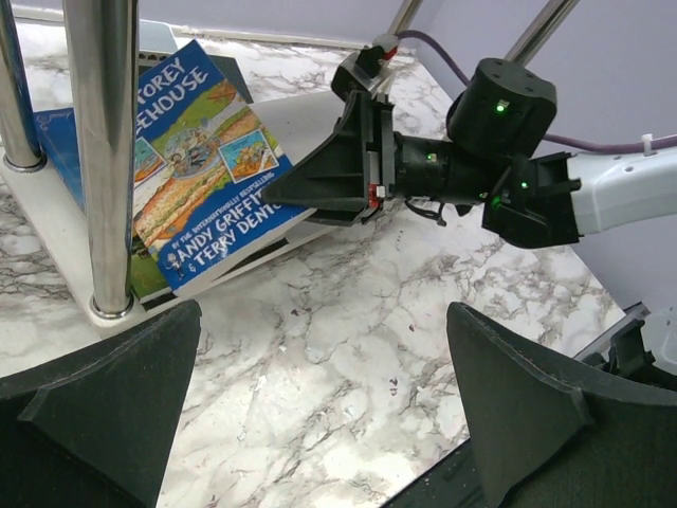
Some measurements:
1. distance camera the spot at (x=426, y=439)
Maybe 44.4cm.
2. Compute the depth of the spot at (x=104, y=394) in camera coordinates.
The depth is 8.9cm.
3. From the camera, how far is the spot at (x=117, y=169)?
Approximately 20.9cm.
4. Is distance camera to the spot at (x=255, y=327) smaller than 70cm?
Yes
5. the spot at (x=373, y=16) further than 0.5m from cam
Yes
